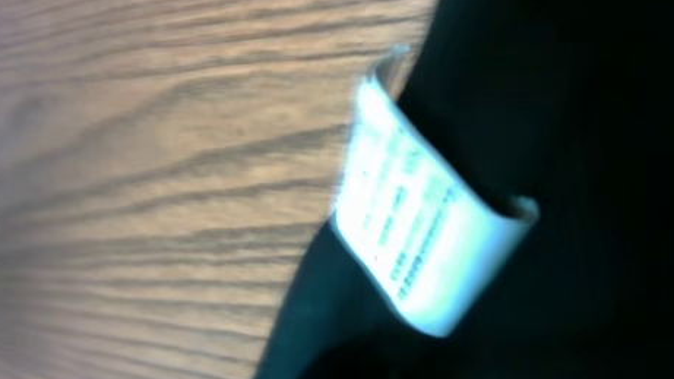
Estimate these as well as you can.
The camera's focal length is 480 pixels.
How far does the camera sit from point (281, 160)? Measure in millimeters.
116
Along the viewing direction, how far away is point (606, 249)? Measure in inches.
3.1
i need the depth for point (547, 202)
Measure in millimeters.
81
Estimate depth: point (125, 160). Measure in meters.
0.150
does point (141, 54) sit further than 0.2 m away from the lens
no
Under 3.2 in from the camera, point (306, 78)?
no
